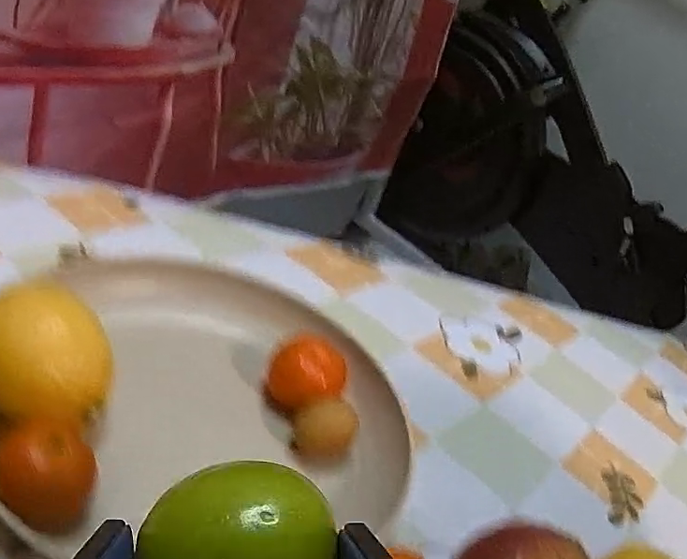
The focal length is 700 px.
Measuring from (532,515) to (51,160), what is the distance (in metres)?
0.729

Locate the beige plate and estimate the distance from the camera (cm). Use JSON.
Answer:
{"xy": [194, 386], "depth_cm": 31.6}

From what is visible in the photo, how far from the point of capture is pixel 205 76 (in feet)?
3.103

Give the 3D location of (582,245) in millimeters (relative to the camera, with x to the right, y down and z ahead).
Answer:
(478, -76, 1344)

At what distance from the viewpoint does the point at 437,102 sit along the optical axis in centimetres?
143.7

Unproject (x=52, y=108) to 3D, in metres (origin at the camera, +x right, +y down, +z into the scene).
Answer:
(-0.344, -0.217, 0.785)

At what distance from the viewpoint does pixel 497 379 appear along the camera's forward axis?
0.420 meters

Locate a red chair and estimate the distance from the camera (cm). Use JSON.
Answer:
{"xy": [70, 73], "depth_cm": 77.3}

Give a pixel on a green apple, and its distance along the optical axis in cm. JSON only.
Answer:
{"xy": [236, 550], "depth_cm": 13.2}

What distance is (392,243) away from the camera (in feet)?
4.880

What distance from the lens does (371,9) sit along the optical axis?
3.658 feet

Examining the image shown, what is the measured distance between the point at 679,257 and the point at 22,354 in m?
1.219

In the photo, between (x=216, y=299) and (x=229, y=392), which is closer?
(x=229, y=392)

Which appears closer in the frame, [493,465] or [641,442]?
[493,465]

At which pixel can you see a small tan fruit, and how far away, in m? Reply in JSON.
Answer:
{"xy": [325, 428], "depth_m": 0.298}

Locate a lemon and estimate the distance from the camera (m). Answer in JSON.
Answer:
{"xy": [39, 353], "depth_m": 0.240}

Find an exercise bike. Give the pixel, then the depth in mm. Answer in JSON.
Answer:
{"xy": [588, 201], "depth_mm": 1303}

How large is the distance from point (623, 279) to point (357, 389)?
1.097 metres

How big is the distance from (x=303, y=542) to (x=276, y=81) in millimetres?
994

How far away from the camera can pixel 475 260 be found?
1.601 m

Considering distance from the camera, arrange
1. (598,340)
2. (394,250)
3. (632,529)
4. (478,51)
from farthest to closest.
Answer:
(394,250) → (478,51) → (598,340) → (632,529)

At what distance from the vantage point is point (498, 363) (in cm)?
43.6

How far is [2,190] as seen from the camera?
1.370 feet
